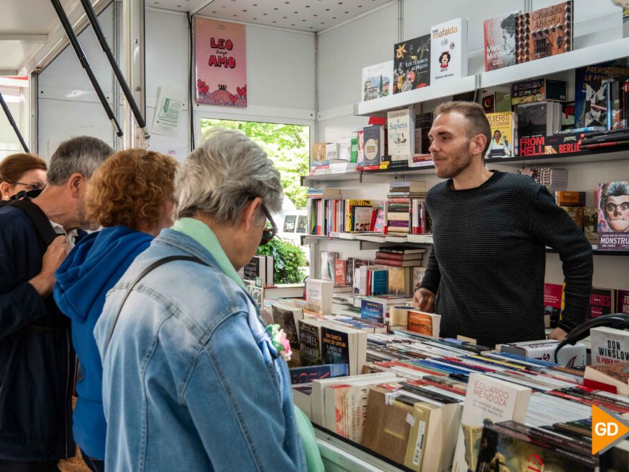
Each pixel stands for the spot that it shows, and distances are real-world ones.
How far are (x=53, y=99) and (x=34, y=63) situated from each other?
1.07m

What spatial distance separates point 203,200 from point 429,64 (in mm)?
3905

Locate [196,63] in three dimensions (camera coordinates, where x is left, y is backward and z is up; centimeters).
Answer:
(124, -666, 181)

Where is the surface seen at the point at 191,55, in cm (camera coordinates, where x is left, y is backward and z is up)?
(130, -667, 190)

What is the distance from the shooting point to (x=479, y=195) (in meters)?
2.81

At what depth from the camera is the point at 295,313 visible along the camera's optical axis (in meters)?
2.06

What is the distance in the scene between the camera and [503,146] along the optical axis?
417 centimetres

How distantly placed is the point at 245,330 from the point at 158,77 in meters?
5.92

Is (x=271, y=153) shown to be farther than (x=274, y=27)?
Yes

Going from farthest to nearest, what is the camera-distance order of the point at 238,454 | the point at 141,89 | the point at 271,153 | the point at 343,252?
the point at 271,153 > the point at 343,252 > the point at 141,89 > the point at 238,454

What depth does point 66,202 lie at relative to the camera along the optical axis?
7.07 feet

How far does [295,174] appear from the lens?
38.2 ft

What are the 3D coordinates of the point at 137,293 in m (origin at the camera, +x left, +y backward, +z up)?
(0.32, -1.13, -0.10)

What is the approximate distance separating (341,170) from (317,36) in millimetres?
2254

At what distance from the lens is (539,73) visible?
393 cm

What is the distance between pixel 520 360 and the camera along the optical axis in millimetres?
2005

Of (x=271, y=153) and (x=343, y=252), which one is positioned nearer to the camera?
(x=343, y=252)

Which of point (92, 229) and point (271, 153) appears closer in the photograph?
point (92, 229)

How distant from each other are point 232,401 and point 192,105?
5.95 meters

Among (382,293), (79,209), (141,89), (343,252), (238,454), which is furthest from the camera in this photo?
(343,252)

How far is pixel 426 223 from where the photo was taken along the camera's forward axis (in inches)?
196

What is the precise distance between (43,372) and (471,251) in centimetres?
176

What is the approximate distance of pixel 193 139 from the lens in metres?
6.63
